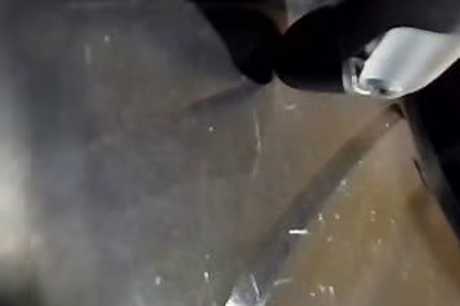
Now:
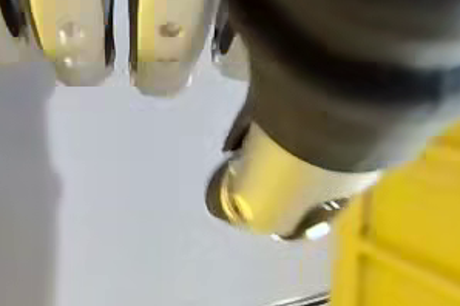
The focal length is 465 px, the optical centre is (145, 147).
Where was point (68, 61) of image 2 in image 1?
moved
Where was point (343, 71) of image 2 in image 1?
on the gripper
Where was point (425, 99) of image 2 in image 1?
on the gripper
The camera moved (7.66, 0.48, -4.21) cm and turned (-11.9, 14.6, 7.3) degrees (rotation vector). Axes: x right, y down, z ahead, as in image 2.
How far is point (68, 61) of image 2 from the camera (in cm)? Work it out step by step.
Same point in image 1: it moved, so can't triangulate
Depth ≈ 11.3 cm
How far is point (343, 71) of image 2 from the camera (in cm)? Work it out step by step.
Same point in image 1: it moves with the camera, so can't triangulate
Depth ≈ 6.8 cm
